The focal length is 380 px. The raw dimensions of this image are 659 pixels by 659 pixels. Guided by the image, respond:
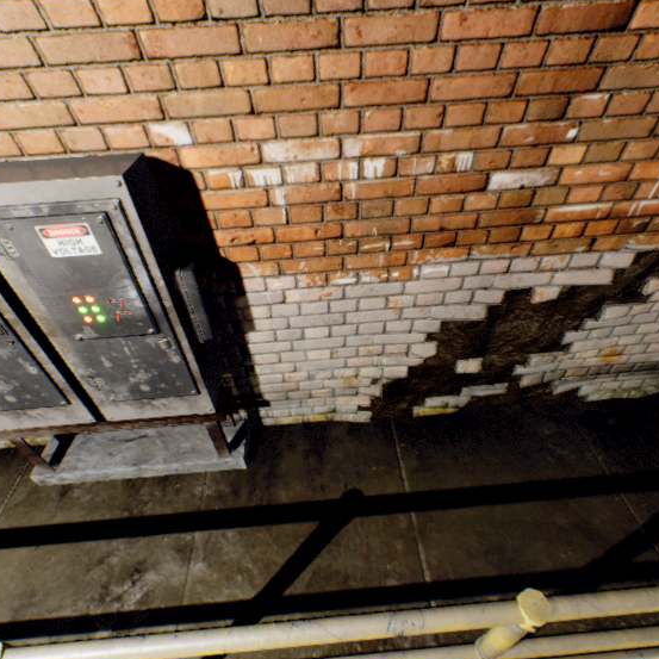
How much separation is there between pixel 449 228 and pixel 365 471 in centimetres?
159

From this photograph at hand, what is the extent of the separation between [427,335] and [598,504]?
140 centimetres

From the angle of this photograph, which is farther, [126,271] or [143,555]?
[143,555]

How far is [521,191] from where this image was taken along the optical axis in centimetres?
165

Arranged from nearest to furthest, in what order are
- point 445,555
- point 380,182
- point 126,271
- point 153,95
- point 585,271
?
point 153,95, point 126,271, point 380,182, point 585,271, point 445,555

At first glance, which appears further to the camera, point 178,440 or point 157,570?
point 178,440

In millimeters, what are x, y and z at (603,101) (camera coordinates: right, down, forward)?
(1026, -855, 1392)

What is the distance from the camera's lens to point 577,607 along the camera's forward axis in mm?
914

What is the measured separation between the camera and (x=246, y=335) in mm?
2158

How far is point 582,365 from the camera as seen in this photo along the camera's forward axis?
255 centimetres

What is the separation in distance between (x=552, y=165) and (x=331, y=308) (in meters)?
1.19

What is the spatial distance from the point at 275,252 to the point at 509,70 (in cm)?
114

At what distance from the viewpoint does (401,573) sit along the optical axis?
2.06 metres

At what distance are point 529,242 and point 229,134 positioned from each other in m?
1.46

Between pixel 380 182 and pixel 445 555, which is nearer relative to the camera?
pixel 380 182

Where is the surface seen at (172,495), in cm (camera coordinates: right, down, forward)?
(-98, 103, 243)

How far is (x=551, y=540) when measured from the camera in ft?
7.04

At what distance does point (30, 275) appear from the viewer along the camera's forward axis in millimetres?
1452

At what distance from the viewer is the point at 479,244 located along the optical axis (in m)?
1.84

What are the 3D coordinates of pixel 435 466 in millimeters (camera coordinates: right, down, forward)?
(681, 873, 2487)

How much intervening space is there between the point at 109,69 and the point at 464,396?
2555 mm

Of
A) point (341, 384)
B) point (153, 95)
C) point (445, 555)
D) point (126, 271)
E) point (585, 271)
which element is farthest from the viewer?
point (341, 384)

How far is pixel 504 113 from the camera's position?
1400 mm
